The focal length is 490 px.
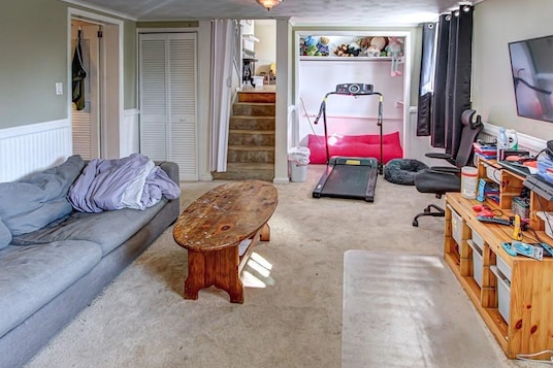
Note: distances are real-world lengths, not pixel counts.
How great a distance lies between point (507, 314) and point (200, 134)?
466 cm

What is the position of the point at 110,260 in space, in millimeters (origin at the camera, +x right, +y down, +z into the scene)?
(-1058, 487, 3126)

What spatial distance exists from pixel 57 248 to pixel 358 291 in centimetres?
182

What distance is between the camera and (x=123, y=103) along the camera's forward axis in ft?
19.6

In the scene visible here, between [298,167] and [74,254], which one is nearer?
[74,254]

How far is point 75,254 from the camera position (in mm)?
2688

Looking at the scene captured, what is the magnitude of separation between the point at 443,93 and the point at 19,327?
4972 millimetres

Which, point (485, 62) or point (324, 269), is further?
point (485, 62)

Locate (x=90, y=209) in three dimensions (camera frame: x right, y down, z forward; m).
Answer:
(-1.37, 0.19, 3.58)

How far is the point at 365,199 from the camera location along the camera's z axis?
5.39 m

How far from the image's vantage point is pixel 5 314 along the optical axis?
2078 millimetres

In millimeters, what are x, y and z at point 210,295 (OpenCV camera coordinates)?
(-407, 690, 3061)

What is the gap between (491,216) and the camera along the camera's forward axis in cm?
291

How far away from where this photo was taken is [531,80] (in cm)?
336

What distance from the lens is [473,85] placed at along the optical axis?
5.11 metres

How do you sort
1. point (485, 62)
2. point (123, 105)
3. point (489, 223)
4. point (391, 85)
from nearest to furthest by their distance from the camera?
1. point (489, 223)
2. point (485, 62)
3. point (123, 105)
4. point (391, 85)

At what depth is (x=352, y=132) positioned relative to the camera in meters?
8.97

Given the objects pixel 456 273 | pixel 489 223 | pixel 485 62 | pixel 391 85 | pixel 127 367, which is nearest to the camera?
pixel 127 367

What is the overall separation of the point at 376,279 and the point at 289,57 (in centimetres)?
381

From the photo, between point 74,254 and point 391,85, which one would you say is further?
point 391,85

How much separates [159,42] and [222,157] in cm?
171

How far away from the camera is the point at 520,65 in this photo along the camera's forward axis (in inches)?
138

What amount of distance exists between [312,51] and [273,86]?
124 centimetres
